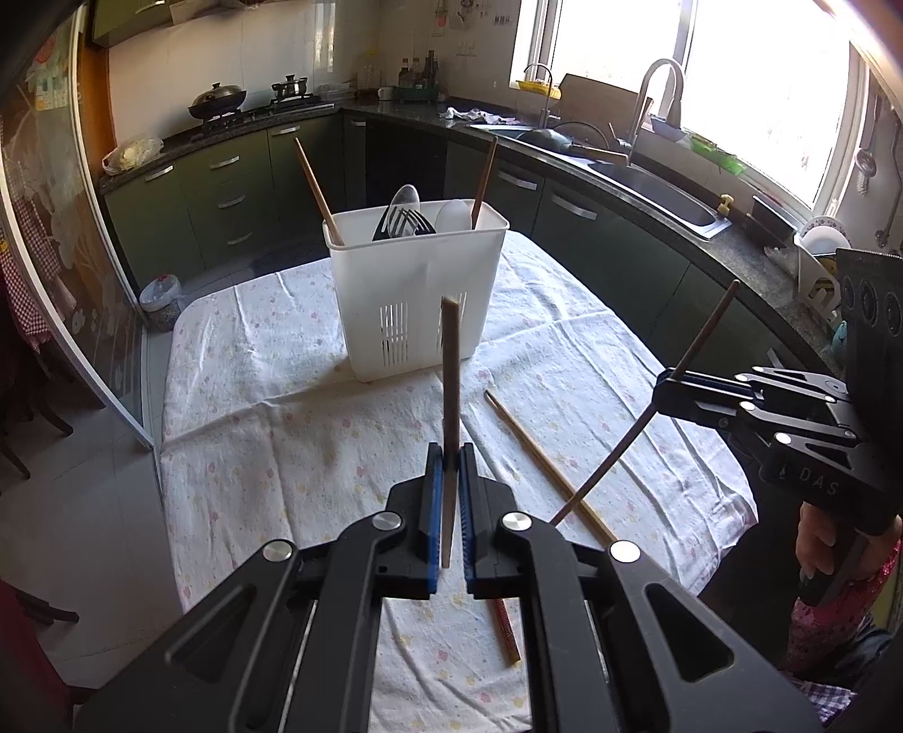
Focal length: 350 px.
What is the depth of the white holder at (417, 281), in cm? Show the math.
True span ≈ 13.5 cm
Edge pixels: (337, 300), (497, 269)
Span in pixels = √((497 − 337)² + (300 − 269)²) = 163 px
Depth = focal length × true span / span in pixels = 350 × 13.5 / 163 = 29.0 cm
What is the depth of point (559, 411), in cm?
34.1
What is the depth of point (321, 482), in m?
0.27
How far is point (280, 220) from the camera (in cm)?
158.7
